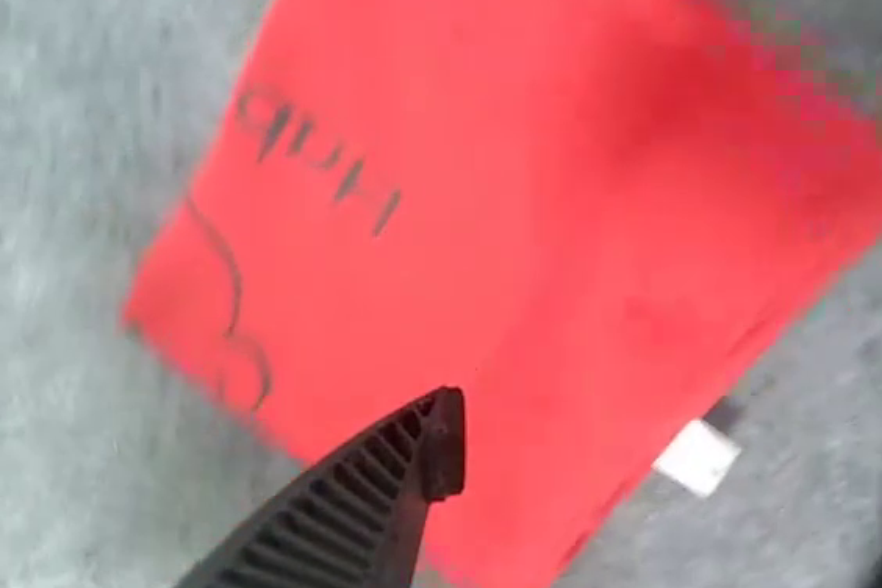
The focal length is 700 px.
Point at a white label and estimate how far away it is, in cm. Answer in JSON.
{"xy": [699, 455], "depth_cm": 19.0}
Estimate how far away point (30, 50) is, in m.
0.216
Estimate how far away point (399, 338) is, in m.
0.198
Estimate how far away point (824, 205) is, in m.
0.171
